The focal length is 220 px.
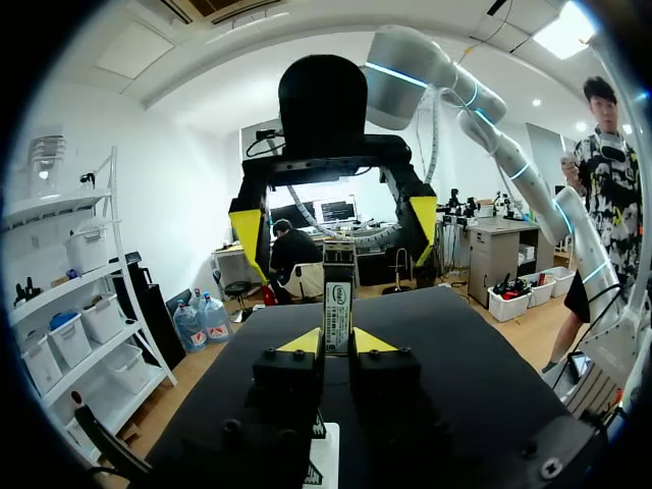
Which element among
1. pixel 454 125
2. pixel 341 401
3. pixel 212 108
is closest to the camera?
pixel 341 401

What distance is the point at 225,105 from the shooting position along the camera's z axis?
6.946 feet

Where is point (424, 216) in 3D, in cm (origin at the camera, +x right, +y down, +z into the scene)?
(5.0, -1.8, 11.3)

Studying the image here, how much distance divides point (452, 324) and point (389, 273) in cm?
226.9

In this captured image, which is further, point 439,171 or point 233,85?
point 439,171

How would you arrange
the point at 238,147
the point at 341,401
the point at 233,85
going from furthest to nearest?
the point at 238,147 > the point at 233,85 > the point at 341,401

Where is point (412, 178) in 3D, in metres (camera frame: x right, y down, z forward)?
(0.053, -0.049, 0.137)

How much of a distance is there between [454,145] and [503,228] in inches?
68.63

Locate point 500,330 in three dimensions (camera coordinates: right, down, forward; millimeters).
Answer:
(1318, 653, 1246)

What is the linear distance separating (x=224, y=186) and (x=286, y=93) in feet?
11.294

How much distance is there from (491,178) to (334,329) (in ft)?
11.854

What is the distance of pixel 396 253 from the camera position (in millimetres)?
2157

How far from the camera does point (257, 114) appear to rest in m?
2.586

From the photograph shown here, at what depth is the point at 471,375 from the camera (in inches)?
11.13

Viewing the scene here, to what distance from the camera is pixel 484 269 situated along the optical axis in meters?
1.630

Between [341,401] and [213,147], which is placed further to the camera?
[213,147]

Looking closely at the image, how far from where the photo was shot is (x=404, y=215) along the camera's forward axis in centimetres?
12.9

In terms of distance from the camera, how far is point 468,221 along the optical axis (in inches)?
72.43

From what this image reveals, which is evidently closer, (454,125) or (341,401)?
(341,401)

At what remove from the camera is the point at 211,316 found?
5.495 feet

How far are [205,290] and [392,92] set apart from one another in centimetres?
288.1

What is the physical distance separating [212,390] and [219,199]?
3124mm

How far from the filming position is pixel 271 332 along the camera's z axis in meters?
0.551
